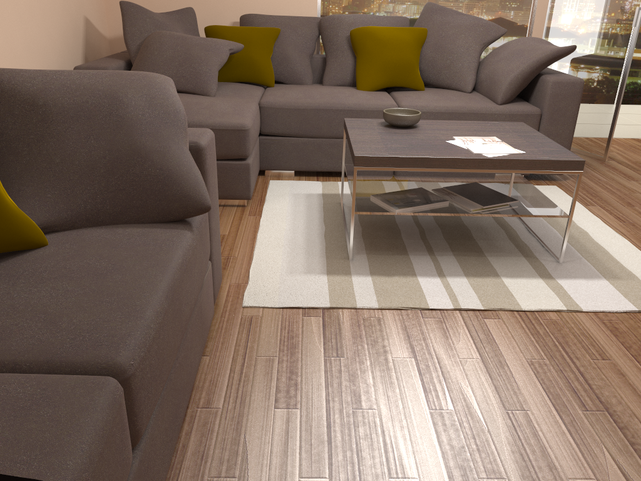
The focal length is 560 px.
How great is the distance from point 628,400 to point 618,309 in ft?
2.17

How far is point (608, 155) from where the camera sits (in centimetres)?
494

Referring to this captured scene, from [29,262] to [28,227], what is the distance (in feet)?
0.34

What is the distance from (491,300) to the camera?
2.51 meters

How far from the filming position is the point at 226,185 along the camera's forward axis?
11.3 feet

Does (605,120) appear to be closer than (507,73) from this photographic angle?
No

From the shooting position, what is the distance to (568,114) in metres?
3.97

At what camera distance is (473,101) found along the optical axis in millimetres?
4039

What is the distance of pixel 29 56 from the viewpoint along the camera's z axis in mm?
3622

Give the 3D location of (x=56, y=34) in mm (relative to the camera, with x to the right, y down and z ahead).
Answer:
(-1902, -1482, 4002)

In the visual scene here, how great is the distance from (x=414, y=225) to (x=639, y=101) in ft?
23.9

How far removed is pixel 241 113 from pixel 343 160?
0.71 m

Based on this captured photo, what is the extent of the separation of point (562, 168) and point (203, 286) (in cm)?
180

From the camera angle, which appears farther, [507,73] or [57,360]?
[507,73]

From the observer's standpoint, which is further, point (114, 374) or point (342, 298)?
point (342, 298)

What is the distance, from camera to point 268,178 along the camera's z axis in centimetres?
408

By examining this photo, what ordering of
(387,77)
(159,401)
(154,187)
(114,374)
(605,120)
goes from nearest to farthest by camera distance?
(114,374) → (159,401) → (154,187) → (387,77) → (605,120)

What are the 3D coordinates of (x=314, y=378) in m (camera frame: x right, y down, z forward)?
(-0.02, 0.49, 1.99)

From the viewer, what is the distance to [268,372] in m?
2.01

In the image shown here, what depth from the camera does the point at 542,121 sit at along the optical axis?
4.00 m

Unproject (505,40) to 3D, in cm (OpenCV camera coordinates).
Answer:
(172, -186, 517)

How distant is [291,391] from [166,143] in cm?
94

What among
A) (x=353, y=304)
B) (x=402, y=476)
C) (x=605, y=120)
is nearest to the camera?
(x=402, y=476)
